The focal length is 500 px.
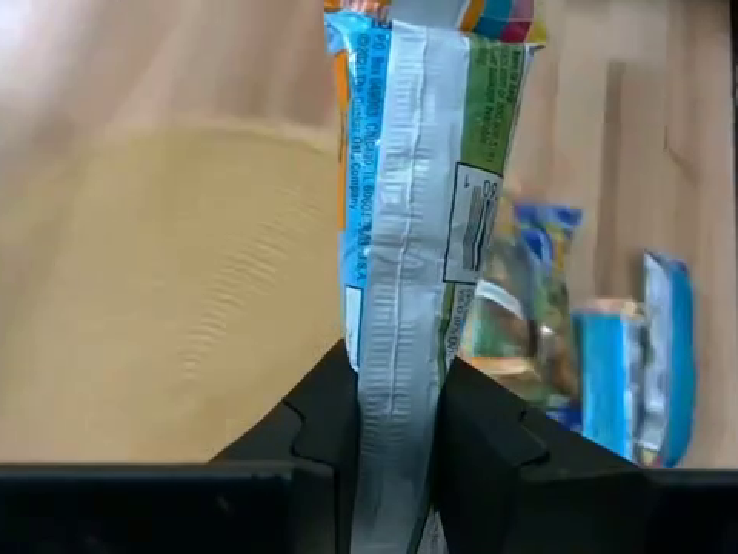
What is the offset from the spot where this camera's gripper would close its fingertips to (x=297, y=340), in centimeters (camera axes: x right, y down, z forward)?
(-5.0, 1.8, 18.9)

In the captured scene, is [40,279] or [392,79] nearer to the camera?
[392,79]

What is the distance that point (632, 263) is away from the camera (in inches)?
12.96

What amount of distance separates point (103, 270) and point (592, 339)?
0.298 metres

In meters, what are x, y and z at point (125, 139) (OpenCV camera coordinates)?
(-0.165, -0.093, 0.330)

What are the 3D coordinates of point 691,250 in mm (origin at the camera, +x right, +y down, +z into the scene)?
(214, -18, 335)

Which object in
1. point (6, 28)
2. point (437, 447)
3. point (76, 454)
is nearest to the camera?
point (437, 447)

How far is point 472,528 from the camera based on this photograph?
0.071 meters

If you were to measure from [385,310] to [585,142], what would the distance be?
0.330m

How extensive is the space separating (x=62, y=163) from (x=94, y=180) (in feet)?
0.086

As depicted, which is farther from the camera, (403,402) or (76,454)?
(76,454)

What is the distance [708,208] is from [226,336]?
1.091 ft

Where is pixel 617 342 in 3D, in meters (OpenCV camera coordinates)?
(0.144, 0.038, 0.292)

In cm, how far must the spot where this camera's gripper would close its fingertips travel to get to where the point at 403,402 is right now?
2.8

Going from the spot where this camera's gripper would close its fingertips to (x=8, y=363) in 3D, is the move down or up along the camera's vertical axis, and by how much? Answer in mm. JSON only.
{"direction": "down", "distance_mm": 31}

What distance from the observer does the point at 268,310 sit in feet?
0.995

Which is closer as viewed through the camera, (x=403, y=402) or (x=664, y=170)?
(x=403, y=402)

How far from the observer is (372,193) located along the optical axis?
78 mm

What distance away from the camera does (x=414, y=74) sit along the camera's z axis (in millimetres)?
75

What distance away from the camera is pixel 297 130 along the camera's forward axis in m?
0.342

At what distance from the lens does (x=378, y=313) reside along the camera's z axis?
8.1 centimetres

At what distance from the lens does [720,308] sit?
12.73 inches

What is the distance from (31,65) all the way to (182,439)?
0.932 feet

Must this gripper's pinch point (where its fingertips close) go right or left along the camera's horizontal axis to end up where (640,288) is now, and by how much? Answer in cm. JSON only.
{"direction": "right", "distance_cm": 16.8}

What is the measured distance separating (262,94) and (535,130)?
0.195 metres

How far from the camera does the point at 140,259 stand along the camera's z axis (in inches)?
12.03

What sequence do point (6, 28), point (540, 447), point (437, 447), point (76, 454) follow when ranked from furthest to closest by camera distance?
point (6, 28) > point (76, 454) > point (437, 447) > point (540, 447)
